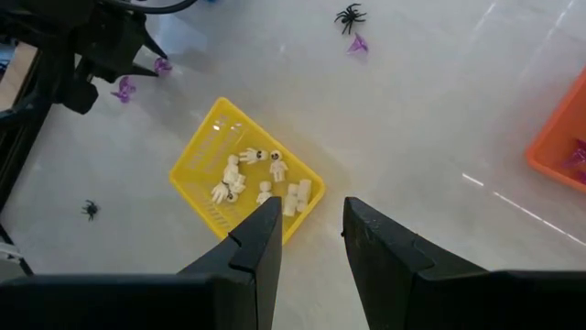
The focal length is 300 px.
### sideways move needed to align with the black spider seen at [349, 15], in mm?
51 millimeters to the right

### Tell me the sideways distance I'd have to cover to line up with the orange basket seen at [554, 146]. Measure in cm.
19.8 centimeters to the right

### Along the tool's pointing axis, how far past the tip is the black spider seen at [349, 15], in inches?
10.4 inches

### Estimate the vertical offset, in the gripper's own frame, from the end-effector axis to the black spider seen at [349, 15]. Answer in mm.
94 millimeters up

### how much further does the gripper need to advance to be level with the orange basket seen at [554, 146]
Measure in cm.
12.9 centimeters

